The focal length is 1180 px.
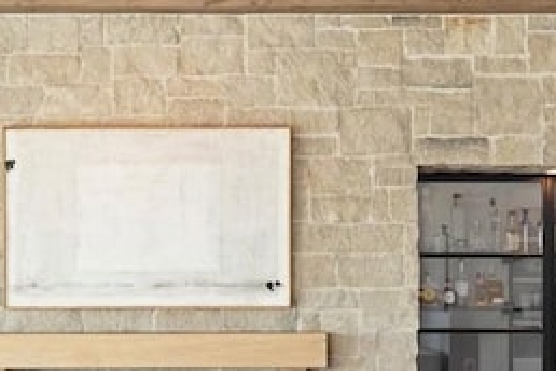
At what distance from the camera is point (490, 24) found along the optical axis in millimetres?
4902

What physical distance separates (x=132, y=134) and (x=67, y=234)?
0.47m

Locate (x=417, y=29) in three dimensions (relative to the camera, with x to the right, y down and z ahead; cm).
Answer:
(55, -62, 487)

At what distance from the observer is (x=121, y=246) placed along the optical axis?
4.69m

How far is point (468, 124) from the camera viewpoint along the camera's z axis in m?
4.87

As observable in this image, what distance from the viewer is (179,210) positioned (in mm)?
4715

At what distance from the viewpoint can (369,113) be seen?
4.84 m

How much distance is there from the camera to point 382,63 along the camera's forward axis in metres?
4.85

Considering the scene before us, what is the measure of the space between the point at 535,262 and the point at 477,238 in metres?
0.28

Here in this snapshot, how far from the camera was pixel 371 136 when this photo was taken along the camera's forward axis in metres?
4.83

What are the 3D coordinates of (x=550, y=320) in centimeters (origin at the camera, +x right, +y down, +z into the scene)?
(118, 59, 525)

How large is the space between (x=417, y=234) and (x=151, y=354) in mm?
1171

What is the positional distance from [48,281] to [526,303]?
82.5 inches

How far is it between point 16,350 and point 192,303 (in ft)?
2.37

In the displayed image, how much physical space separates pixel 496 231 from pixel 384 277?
72cm

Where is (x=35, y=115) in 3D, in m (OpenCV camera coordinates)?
(-0.97, -0.28, 4.71)

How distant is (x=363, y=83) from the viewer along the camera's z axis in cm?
484

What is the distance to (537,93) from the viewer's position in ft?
16.1
